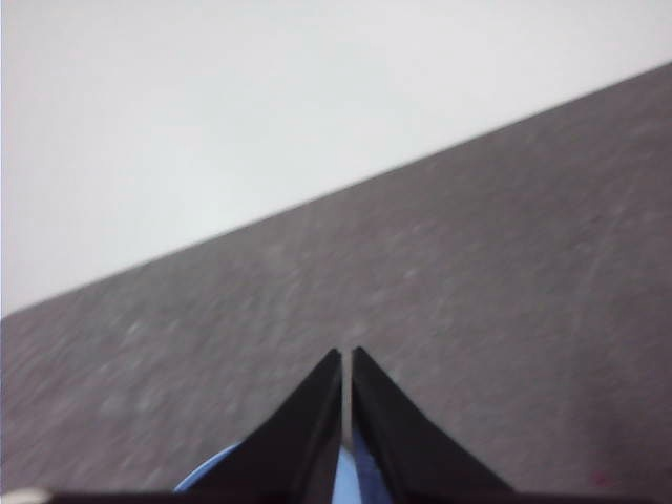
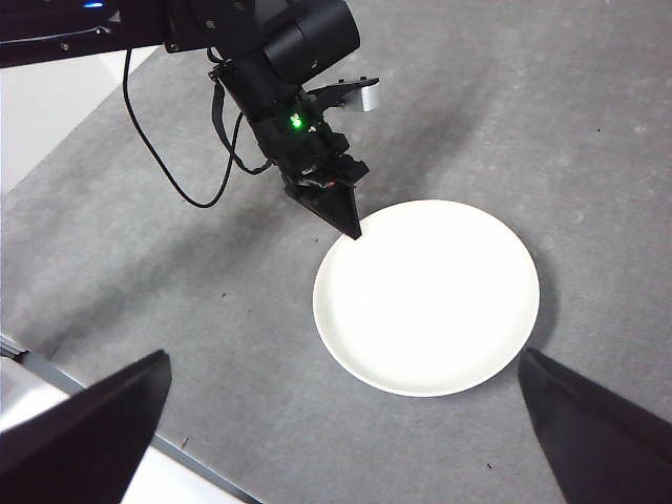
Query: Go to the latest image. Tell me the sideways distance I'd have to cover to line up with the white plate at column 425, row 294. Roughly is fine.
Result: right 8 cm
